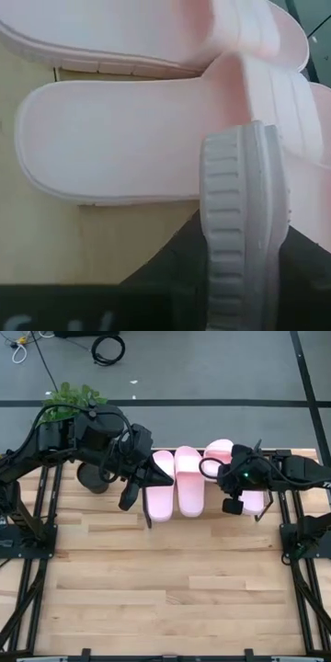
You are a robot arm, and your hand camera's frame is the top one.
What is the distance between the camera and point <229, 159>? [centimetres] I'd estimate 8.8 centimetres.
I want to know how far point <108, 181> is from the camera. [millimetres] I'd say 169 millimetres.
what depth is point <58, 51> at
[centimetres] Somewhere near 19.0 centimetres.
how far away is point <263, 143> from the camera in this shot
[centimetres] The depth is 8.6 centimetres.
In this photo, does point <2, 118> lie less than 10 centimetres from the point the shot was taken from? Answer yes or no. no
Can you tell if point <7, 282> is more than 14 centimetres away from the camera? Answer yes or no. yes
